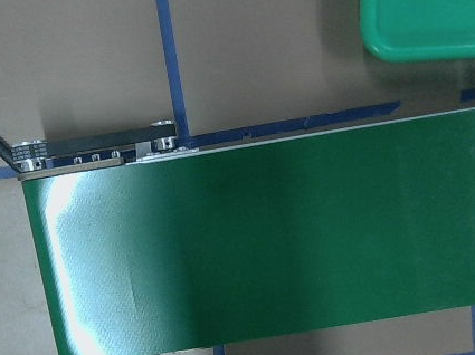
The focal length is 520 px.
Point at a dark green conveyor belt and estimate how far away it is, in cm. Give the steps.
Position in the image: (392, 219)
Edges: (273, 142), (303, 330)
Apparent size = √((303 − 273)² + (330 − 142)²) = 190 px
True size ≈ 14.6 cm
Depth = focal length × true size / apparent size = 520 × 14.6 / 190 = 40.0 cm
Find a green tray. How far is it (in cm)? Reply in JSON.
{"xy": [419, 17], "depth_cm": 42.7}
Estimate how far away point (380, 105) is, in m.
0.441
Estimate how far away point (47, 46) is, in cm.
43.2
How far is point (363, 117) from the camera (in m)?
0.443
